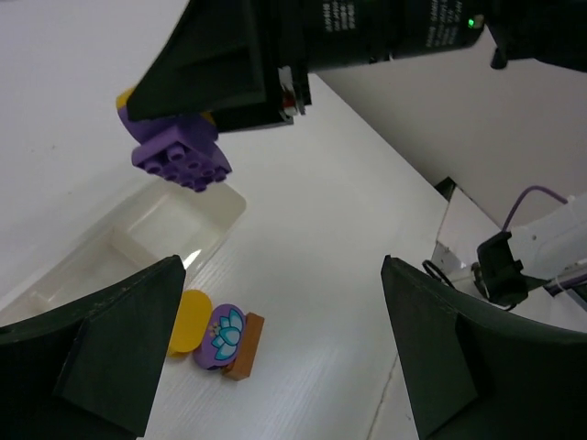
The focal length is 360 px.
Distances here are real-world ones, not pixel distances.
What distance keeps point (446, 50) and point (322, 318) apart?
34.2 centimetres

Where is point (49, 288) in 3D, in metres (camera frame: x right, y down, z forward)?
(-0.213, 0.059, 0.307)

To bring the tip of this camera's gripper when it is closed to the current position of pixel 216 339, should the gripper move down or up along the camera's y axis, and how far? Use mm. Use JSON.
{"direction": "down", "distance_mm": 99}

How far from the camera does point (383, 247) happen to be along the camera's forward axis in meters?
0.590

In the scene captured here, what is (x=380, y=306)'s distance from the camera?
0.523m

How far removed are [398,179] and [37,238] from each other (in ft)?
1.926

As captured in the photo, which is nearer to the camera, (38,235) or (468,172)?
(38,235)

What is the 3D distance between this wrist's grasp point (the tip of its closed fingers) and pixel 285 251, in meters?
0.338

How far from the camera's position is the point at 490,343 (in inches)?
2.64

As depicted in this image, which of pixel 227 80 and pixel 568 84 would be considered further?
pixel 568 84

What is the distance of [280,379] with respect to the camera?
1.307 ft

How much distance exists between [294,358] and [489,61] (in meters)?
0.607

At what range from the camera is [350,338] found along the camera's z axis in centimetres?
47.1

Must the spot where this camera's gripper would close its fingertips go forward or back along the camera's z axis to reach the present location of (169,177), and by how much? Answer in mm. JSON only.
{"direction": "forward", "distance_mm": 75}

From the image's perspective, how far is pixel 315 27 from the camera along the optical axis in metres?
0.200

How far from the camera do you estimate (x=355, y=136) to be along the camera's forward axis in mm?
703

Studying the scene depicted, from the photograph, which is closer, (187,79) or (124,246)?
(187,79)

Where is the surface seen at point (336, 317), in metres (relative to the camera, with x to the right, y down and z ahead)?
(0.052, 0.129, 0.476)

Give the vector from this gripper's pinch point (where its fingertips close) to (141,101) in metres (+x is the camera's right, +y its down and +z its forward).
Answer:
(-0.080, -0.085, 0.049)

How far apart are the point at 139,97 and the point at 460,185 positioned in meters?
0.748

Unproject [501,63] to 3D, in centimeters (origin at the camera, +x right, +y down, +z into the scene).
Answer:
(12.3, -9.4, 21.4)

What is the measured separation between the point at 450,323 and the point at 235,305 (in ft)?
1.160

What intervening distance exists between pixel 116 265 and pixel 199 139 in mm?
214

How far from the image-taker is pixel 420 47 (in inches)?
8.32

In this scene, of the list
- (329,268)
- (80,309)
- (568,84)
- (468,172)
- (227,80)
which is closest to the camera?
(80,309)

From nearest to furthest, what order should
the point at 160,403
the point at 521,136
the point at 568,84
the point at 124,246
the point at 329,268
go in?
the point at 160,403 → the point at 124,246 → the point at 329,268 → the point at 568,84 → the point at 521,136

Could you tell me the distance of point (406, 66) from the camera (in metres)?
0.706
